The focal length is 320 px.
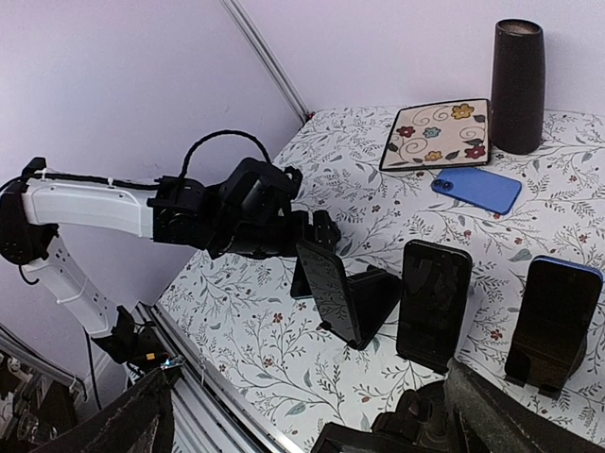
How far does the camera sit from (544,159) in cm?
42.2

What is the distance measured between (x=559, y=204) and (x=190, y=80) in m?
0.826

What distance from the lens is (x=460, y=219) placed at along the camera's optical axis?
447 mm

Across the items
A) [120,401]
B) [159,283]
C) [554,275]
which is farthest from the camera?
[159,283]

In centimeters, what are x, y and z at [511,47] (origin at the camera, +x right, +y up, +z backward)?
(28.3, 24.0, -32.7)

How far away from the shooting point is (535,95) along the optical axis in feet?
1.187

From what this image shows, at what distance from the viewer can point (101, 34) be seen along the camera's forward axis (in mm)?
547

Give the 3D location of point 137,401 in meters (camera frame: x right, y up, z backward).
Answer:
(-0.046, -0.049, -0.072)

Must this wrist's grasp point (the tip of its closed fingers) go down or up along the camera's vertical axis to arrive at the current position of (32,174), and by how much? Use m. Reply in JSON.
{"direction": "up", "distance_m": 0.117}

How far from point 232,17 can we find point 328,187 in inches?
22.39

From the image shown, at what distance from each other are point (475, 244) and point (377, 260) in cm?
15.0

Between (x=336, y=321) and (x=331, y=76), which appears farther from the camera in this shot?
(x=331, y=76)

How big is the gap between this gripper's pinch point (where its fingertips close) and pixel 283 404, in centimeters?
36.0

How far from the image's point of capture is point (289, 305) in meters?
0.509

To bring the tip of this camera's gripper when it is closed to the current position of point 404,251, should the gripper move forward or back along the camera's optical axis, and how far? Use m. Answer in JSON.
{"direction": "forward", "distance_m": 0.212}

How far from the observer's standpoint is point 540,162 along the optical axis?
0.422m

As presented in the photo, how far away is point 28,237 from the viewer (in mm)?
308

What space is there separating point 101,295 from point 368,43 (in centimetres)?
74.0

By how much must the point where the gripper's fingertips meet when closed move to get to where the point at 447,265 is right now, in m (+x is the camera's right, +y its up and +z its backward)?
(0.130, 0.015, -0.180)

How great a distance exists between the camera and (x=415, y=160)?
0.563 meters

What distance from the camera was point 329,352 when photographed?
0.418m

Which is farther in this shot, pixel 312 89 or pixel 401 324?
pixel 312 89

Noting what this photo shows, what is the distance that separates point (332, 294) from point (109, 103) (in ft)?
2.122

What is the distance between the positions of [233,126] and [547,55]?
2.522 feet

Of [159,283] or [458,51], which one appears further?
[159,283]

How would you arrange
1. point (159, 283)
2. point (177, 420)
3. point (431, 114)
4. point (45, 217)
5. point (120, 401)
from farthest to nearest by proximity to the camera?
point (159, 283) > point (431, 114) > point (177, 420) > point (45, 217) > point (120, 401)

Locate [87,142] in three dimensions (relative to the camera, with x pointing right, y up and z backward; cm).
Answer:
(-48.6, 18.6, -59.6)
